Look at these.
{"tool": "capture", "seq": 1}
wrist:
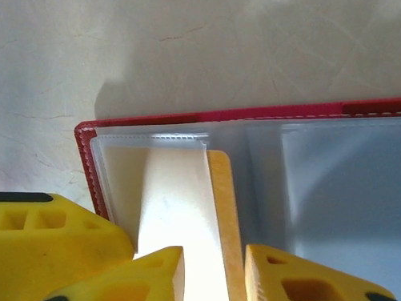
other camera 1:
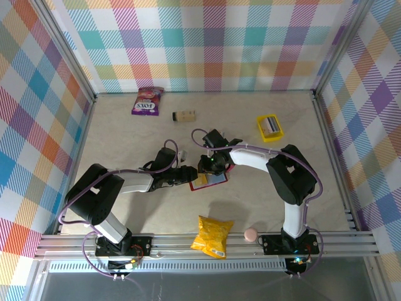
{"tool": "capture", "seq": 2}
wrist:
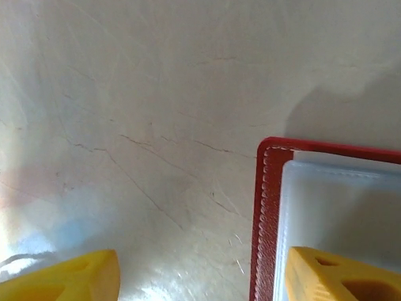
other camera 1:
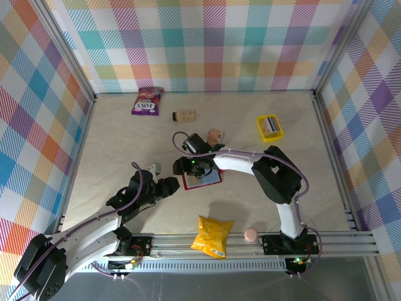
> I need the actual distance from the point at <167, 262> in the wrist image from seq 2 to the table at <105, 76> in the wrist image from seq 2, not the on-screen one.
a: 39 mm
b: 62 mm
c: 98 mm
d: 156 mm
c
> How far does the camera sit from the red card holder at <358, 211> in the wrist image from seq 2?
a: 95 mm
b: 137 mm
a
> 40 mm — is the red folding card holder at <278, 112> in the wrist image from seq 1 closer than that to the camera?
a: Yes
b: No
b
